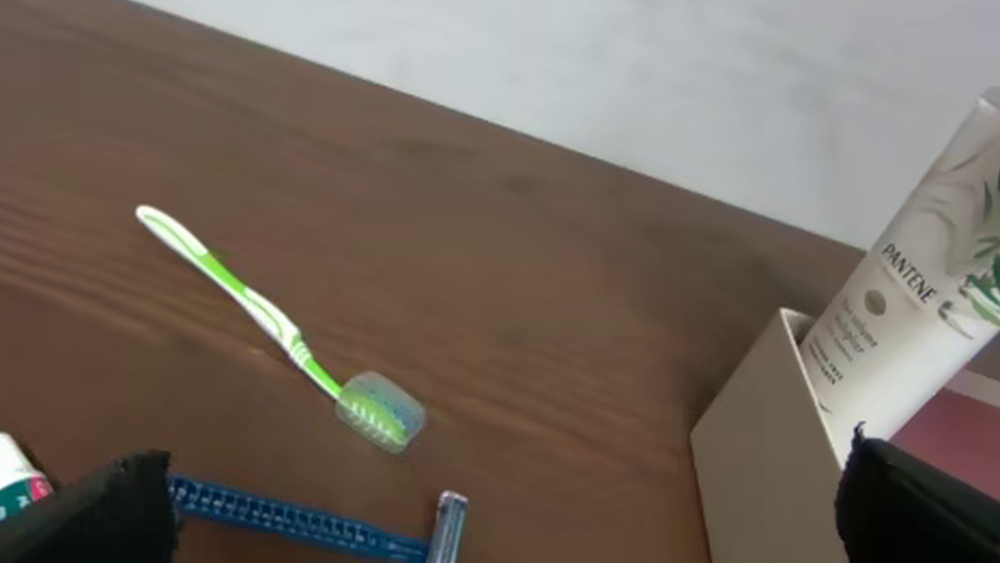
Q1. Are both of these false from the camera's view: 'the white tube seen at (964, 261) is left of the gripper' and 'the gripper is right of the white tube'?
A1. yes

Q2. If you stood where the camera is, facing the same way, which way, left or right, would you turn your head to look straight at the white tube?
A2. right

